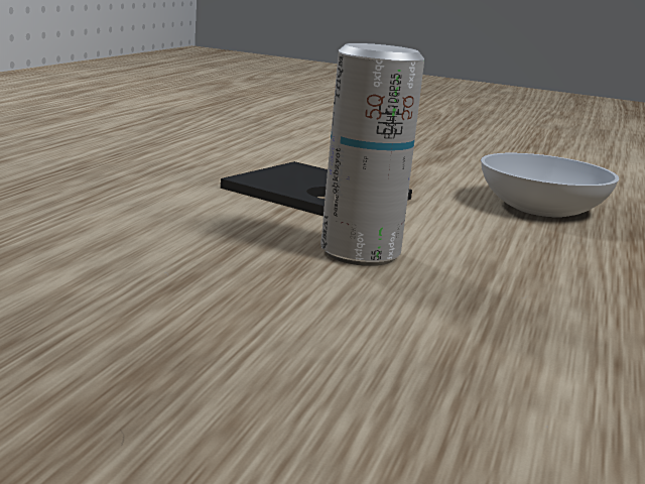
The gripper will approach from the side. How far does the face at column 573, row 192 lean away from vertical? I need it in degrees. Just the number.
17
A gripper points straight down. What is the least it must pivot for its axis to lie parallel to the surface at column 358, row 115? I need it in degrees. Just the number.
0
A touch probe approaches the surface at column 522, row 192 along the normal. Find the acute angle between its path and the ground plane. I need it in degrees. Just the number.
28
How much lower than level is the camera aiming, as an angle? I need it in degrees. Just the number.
18
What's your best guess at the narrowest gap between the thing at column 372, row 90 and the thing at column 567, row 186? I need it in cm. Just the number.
14
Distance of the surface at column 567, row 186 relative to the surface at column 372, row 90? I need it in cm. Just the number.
23
